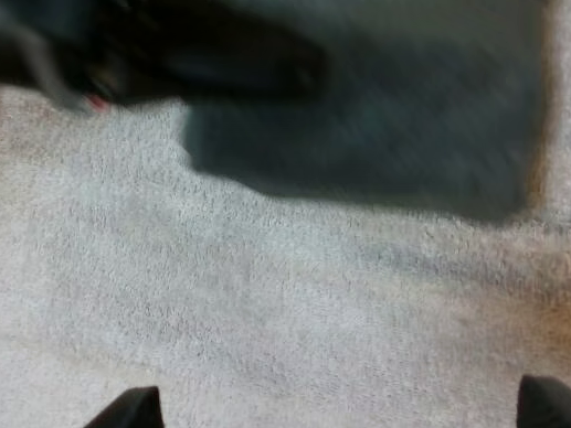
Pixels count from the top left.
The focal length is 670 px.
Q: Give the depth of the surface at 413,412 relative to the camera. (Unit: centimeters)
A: It's 33 centimeters away.
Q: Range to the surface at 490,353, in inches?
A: About 12 inches from the camera.
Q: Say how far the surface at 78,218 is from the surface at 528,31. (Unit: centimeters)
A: Somewhere around 28 centimeters.
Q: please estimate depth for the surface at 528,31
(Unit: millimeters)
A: 300 millimeters from the camera.
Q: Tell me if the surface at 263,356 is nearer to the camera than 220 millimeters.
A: no
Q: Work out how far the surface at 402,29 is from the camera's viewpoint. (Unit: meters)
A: Around 0.33 meters.
